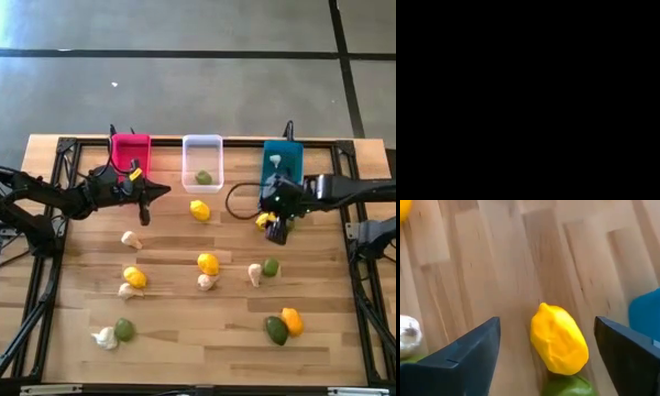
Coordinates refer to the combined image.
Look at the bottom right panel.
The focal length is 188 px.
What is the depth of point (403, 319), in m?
0.177
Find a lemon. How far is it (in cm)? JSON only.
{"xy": [558, 339], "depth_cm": 16.1}
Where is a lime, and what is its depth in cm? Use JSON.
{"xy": [570, 387], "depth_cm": 16.9}
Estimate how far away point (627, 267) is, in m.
0.216
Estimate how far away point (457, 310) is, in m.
0.200
